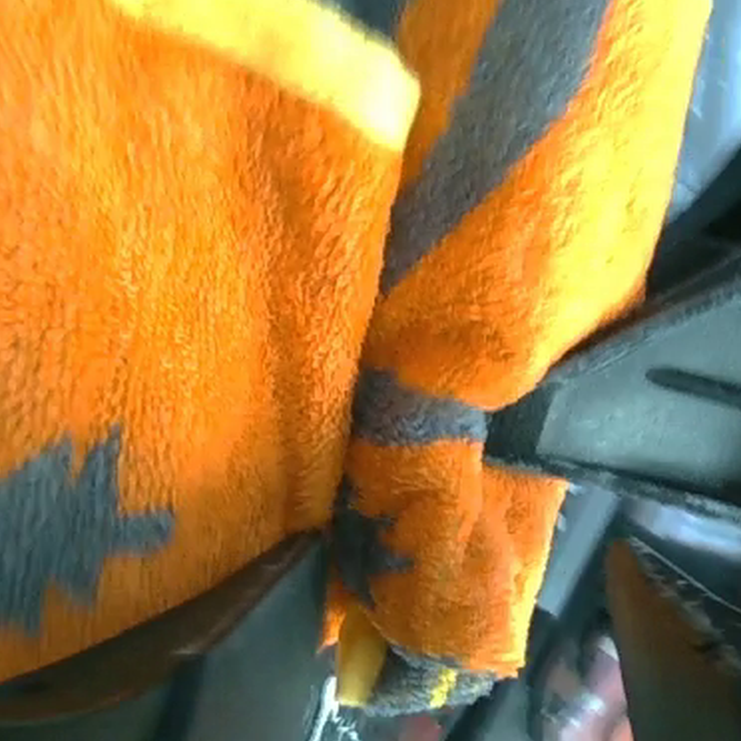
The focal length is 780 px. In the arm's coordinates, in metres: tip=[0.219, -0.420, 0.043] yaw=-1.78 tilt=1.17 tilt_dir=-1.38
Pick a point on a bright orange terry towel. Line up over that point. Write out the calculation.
Bright orange terry towel: at (176, 232)
Going straight down, the gripper lands at: (463, 554)
Gap right in the picture ≈ -0.034 m
Gap up in the picture ≈ 0.064 m
Picture right, in the arm's axes = (cos(yaw), sin(yaw)) = (cos(-1.78), sin(-1.78)) = (-0.208, -0.978)
Picture up, in the arm's axes = (-sin(yaw), cos(yaw)) = (0.978, -0.208)
Move = gap right · picture right + gap up · picture up = -0.034 · (-0.208, -0.978) + 0.064 · (0.978, -0.208) = (0.070, 0.020) m
Goal = tip + move = (0.219, -0.420) + (0.070, 0.020) = (0.289, -0.400) m
Distance to move = √(0.070² + 0.020²) = 0.073 m
Already lined up (within 0.02 m)? 0.073 ≥ 0.02, so no
